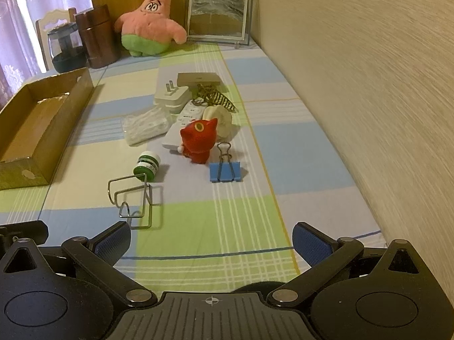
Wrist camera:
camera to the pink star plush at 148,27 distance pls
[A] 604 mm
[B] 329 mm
A
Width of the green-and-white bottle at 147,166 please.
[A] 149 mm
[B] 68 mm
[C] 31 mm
C
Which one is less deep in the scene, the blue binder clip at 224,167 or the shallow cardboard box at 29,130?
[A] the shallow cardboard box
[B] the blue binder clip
B
